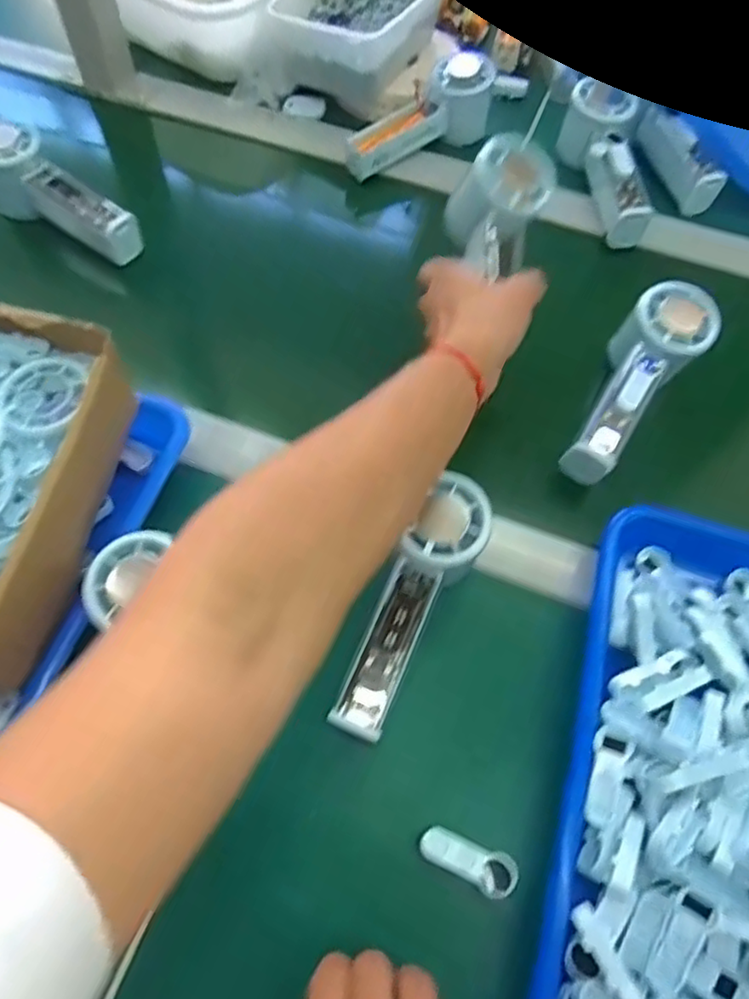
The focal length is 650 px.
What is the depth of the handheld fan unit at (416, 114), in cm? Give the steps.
Edges: (357, 182), (494, 66)
Real span ~ 16.2 cm
Apparent span = sqrt((494 - 357)**2 + (182 - 66)**2) = 180 px
Depth = focal length * real span / apparent span = 650 * 16.2 / 180 = 58.5 cm
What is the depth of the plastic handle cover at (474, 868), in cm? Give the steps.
Edges: (424, 831), (516, 887)
Real span ~ 5.8 cm
Apparent span = sqrt((516 - 424)**2 + (887 - 831)**2) = 108 px
Depth = focal length * real span / apparent span = 650 * 5.8 / 108 = 34.9 cm
